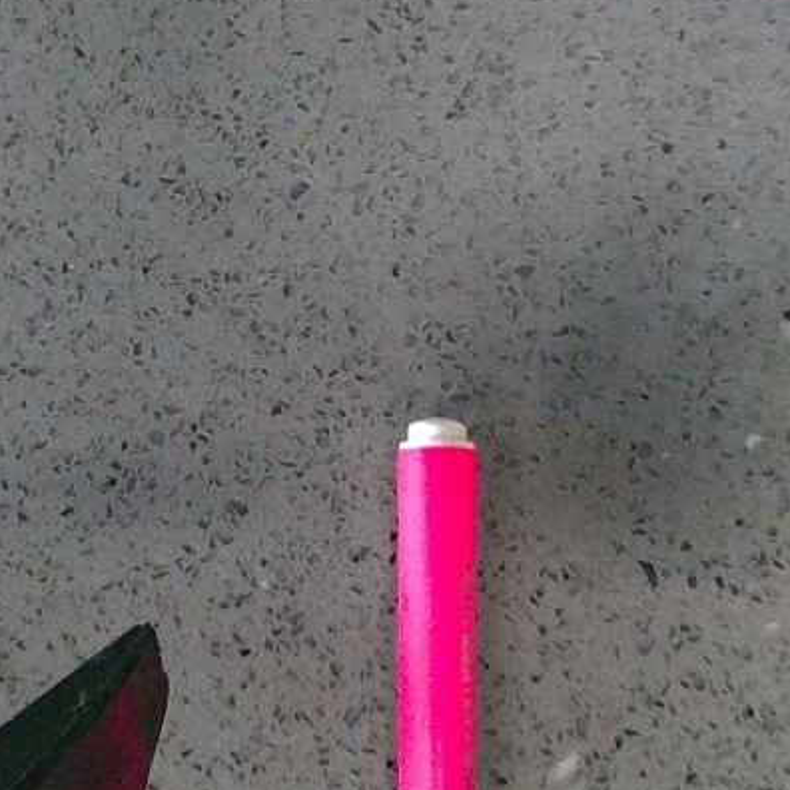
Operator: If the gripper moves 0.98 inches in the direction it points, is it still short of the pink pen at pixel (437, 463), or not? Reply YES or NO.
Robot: YES
